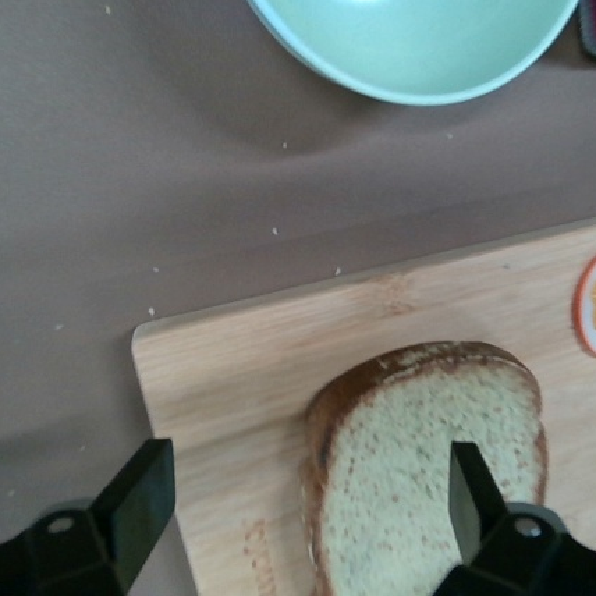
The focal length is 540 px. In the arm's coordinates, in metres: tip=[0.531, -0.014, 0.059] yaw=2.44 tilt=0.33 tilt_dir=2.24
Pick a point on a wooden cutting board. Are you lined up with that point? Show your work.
Wooden cutting board: pixel (251, 346)
Where the gripper would land: (282, 397)
Gap right in the image ~ -0.011 m
Gap up in the image ~ 0.022 m
Image right, in the arm's axes = (cos(yaw), sin(yaw)) = (cos(2.44), sin(2.44)) = (-0.764, 0.645)
Image up, in the arm's axes = (-sin(yaw), cos(yaw)) = (-0.645, -0.764)
Move = gap right * image right + gap up * image up = -0.011 * (-0.764, 0.645) + 0.022 * (-0.645, -0.764) = (-0.006, -0.024) m
New position = tip + move = (0.531, -0.014) + (-0.006, -0.024) = (0.525, -0.038) m
Length of the move = sqrt((-0.006)**2 + (-0.024)**2) = 0.025 m
Lined up (within 0.02 m)? 0.025 >= 0.02, so no
